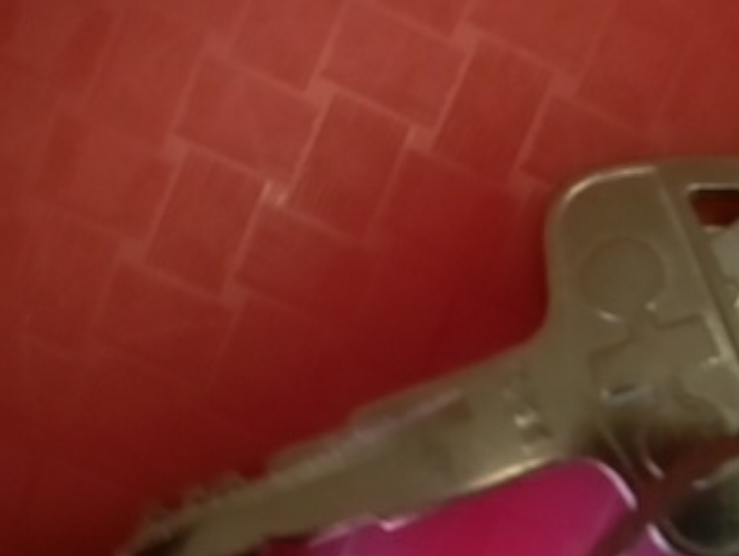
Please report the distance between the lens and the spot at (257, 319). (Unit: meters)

0.062 meters

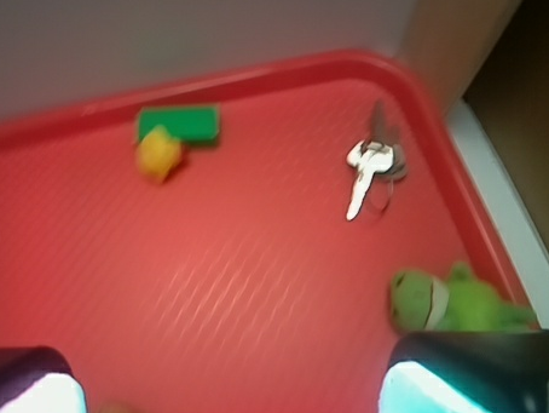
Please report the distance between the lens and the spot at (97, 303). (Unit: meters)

0.248 meters

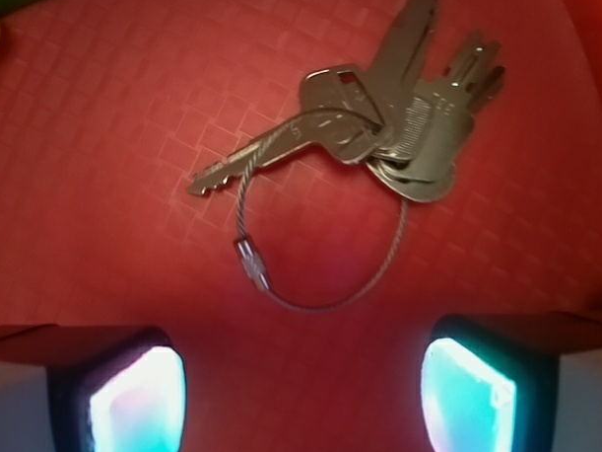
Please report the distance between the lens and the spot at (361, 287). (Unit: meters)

0.093 meters

